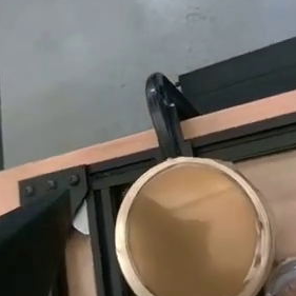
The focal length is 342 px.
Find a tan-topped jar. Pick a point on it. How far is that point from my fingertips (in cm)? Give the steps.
Where the fingertips would meet: at (185, 206), depth ≈ 11.0 cm
Tan-topped jar: at (194, 238), depth ≈ 13.1 cm
Forward = object depth − fingertip depth = 13.1 − 11.0 = 2.1 cm
Right of the fingertips ≈ 0.5 cm
Down from the fingertips ≈ 1.6 cm
Distance = √(forward² + right² + down²) = √(2.1² + 0.5² + 1.6²) = 2.7 cm
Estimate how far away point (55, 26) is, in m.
1.499
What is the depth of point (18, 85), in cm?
151.6
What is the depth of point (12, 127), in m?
1.479
